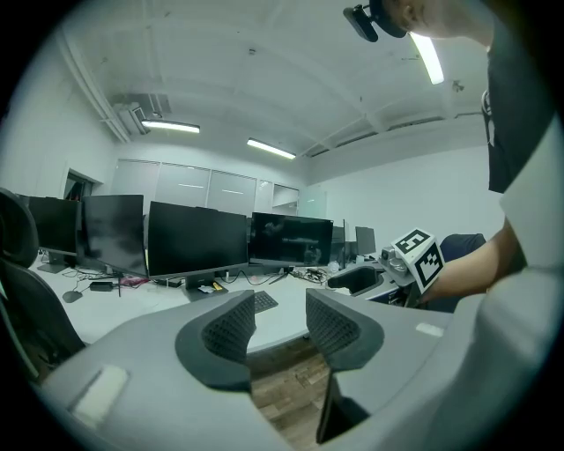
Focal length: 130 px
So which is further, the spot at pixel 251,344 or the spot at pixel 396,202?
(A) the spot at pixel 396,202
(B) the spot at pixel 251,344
(A)
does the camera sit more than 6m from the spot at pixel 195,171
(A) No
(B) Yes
(A)
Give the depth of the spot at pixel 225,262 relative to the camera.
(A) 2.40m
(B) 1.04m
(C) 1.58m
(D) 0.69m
(D)
